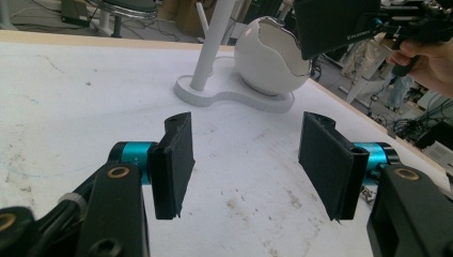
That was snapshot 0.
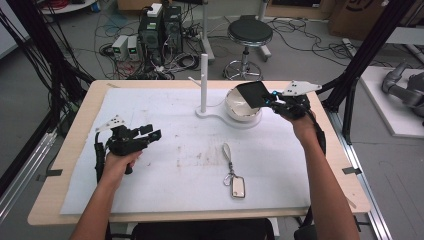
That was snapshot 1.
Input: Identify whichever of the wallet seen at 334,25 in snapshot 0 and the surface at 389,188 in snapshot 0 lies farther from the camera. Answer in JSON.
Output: {"result": "wallet seen at 334,25 in snapshot 0"}
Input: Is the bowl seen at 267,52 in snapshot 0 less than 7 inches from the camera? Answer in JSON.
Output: {"result": false}
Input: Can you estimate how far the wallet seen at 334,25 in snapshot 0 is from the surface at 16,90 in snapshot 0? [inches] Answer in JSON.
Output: {"result_in": 15.2}
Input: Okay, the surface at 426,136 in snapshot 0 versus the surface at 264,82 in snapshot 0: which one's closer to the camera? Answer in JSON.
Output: {"result": "surface at 264,82 in snapshot 0"}
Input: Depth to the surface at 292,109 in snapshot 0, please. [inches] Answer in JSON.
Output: {"result_in": 16.9}
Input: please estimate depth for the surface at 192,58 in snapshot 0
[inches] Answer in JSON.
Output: {"result_in": 17.2}
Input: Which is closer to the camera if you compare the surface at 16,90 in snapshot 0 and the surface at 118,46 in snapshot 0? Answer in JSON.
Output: {"result": "surface at 16,90 in snapshot 0"}
